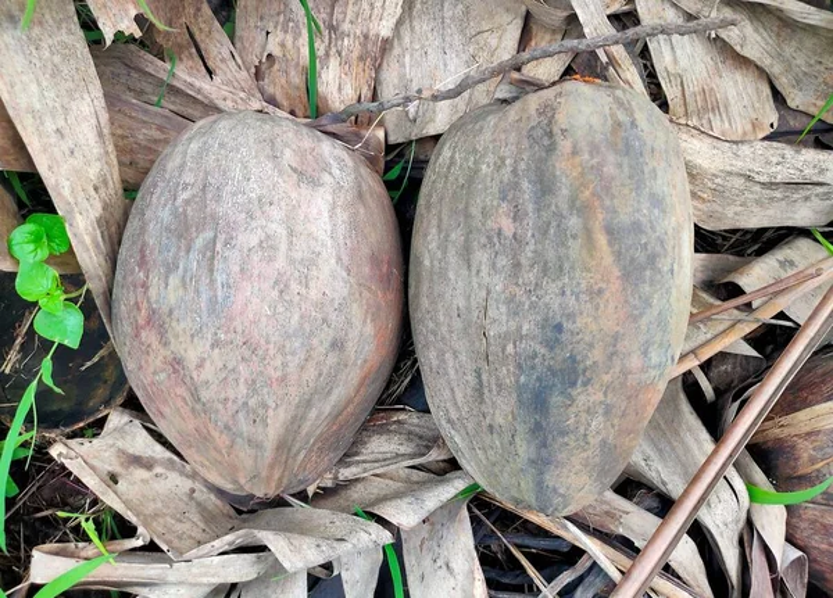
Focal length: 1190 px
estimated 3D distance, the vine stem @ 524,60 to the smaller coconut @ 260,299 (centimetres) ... 22.8
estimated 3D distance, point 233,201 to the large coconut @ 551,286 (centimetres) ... 20.1
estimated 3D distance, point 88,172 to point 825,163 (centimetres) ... 52.0
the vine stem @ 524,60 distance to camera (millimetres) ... 760
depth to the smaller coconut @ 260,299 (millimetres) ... 719
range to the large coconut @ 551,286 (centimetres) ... 70.6
